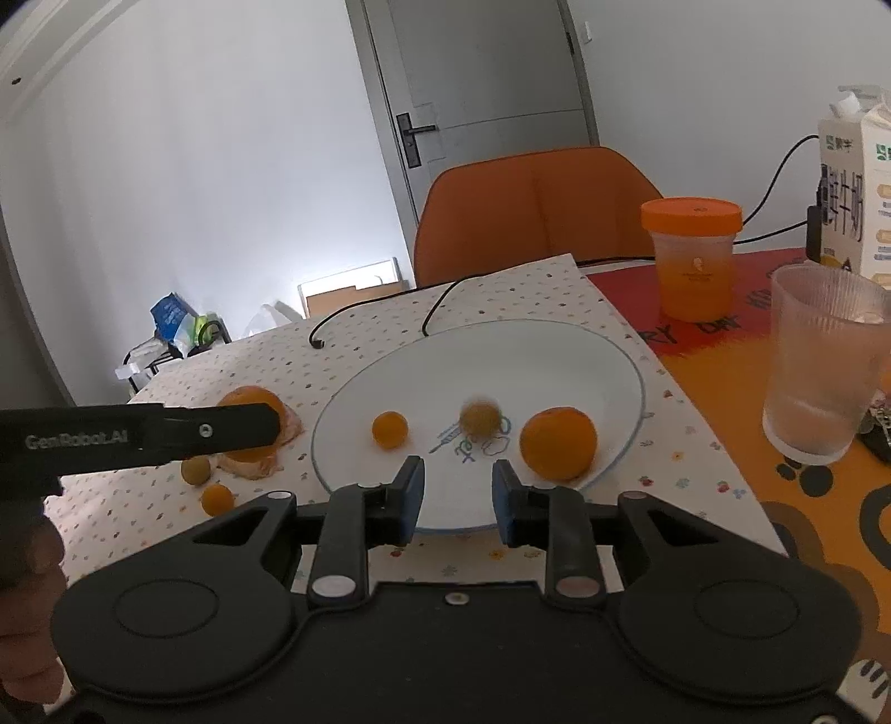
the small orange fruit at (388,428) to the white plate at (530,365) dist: 0.116m.
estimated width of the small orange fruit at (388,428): 0.024m.
